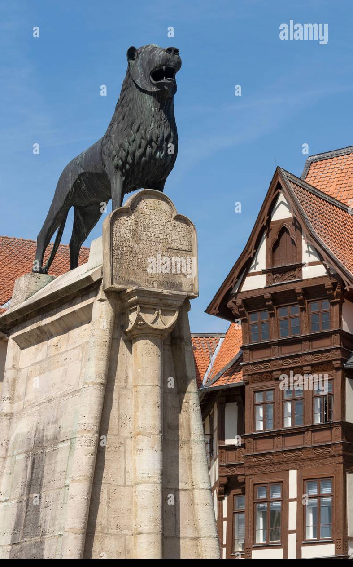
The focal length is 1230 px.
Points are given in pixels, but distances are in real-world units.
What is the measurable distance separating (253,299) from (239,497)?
21.2ft

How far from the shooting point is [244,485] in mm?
39647

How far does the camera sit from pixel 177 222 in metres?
13.9

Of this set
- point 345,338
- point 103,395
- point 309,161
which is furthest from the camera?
point 309,161

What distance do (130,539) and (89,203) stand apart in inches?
182

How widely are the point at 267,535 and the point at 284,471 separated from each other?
202 centimetres

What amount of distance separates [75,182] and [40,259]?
56.1 inches

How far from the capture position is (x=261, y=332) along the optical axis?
40007 millimetres

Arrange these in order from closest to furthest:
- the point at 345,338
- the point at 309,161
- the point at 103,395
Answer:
the point at 103,395 < the point at 345,338 < the point at 309,161

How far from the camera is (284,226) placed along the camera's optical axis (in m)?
39.8

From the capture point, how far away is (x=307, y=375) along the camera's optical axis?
3820cm

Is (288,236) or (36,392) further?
(288,236)

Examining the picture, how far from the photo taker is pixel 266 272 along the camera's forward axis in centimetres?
3986

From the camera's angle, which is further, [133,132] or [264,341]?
[264,341]

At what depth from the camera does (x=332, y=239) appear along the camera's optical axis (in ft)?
129

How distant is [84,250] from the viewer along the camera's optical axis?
4315 centimetres

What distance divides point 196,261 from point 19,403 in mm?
2980

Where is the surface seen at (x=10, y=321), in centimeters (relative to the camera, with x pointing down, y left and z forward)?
(48, 210, 1564)

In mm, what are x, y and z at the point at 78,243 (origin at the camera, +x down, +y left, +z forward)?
(-522, 1278, 16028)

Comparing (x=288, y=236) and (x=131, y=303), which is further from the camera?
(x=288, y=236)

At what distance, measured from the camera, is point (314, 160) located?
4719 cm

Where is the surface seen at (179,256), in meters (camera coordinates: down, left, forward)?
(-0.30, -0.03, 13.79)

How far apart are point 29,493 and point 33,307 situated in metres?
2.34
